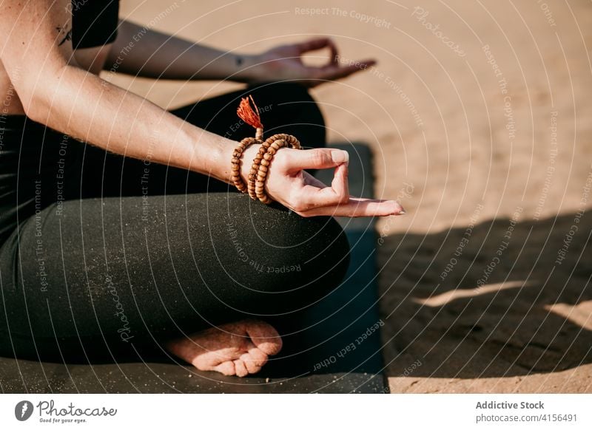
What's the grasp width for the wooden bead bracelet? Tell me briefly.
Around 2.9 in across.
Compute the real length of the wooden bead bracelet. Tell me briefly.
It's about 4.3 in long.
